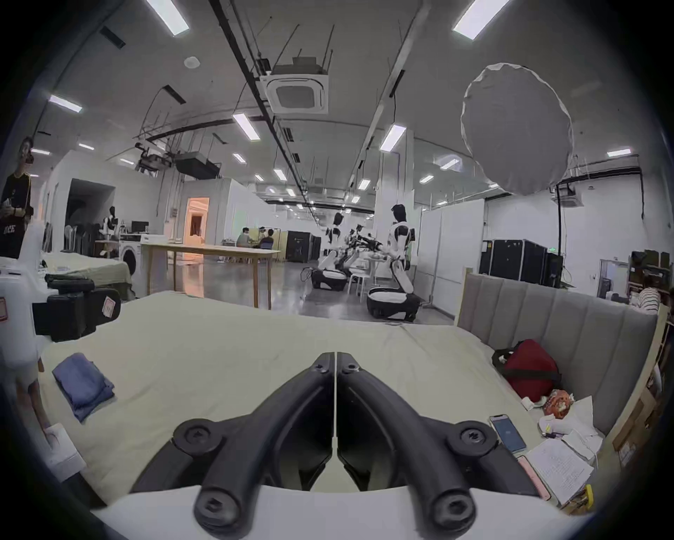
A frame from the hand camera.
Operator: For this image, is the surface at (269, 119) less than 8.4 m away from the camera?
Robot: Yep.
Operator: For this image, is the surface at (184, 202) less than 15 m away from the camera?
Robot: Yep.
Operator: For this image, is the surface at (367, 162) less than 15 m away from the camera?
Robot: Yep.
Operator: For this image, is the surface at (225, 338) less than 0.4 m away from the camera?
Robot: Nope.
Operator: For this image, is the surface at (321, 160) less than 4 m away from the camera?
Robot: Nope.
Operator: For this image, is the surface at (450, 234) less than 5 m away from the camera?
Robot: Yep.
